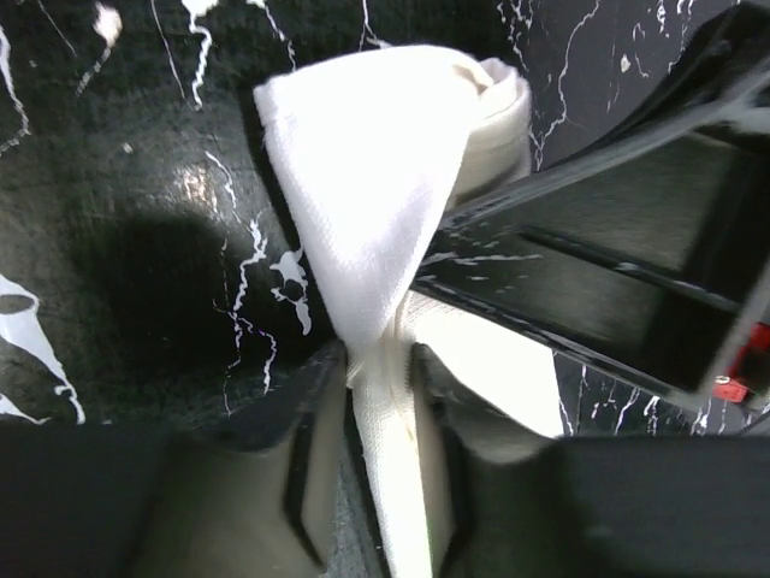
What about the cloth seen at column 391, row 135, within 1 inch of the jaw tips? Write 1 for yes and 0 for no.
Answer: 0
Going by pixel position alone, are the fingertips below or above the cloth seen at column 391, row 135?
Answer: below
